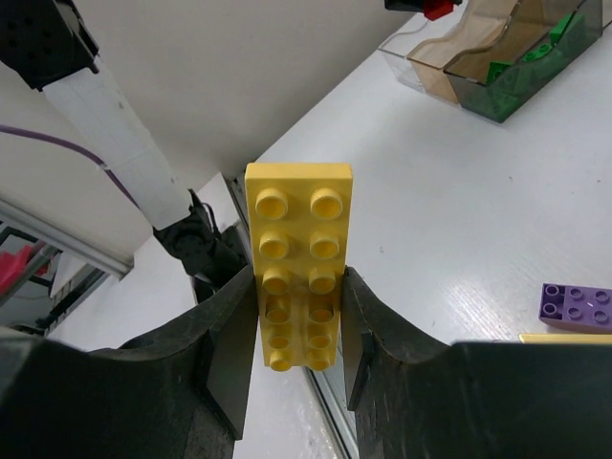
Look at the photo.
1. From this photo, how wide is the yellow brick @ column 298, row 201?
Maybe 31 millimetres.
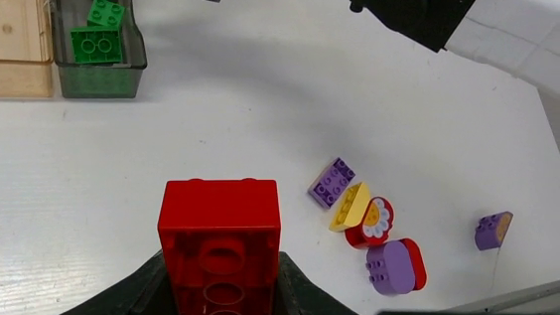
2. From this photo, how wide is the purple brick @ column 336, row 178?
Maybe 32 millimetres.
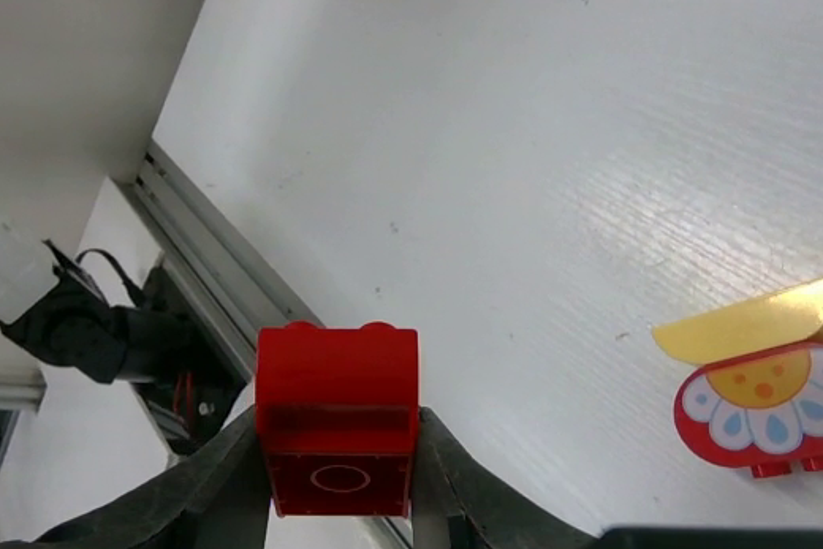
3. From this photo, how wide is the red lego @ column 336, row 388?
Maybe 33 millimetres.
